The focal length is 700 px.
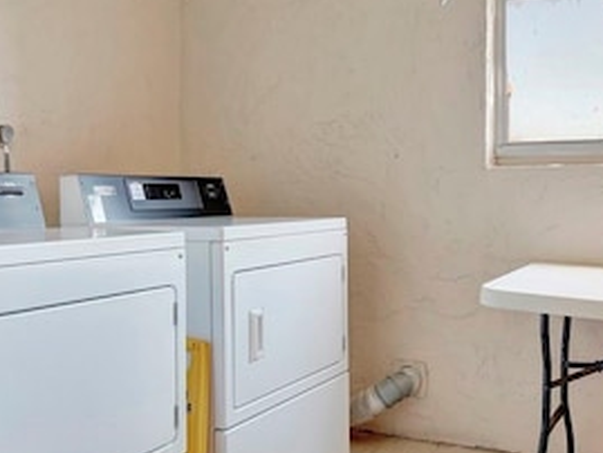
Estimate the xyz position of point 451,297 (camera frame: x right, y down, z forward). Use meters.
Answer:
(0.57, 0.27, 2.58)

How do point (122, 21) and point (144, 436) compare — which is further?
point (122, 21)

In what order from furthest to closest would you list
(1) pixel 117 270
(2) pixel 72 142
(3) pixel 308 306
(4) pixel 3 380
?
(2) pixel 72 142 > (3) pixel 308 306 > (1) pixel 117 270 > (4) pixel 3 380

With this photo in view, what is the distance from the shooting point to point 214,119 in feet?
10.3

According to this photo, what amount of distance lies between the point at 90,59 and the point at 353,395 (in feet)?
5.35

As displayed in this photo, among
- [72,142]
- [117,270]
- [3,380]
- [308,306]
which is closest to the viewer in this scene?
[3,380]

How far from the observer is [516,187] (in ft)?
8.01

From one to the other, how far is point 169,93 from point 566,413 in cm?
211

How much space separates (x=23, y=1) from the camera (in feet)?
8.33

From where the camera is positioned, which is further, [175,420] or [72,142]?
[72,142]

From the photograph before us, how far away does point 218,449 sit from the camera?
6.10 ft

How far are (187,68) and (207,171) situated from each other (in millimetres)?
470

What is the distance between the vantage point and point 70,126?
271 cm

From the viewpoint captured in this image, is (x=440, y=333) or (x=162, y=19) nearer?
(x=440, y=333)

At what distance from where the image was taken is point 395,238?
2691mm

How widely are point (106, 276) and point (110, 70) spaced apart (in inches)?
61.7

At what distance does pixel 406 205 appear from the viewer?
267cm

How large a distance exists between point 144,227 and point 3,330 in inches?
28.0

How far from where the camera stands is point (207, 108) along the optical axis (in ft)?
10.4

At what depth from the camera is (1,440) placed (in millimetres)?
1296

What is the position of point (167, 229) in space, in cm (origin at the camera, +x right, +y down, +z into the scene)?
(-33, 1, 185)

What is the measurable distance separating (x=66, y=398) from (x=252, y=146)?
177 cm

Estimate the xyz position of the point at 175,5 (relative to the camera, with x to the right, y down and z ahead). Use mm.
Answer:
(-531, -962, 3186)
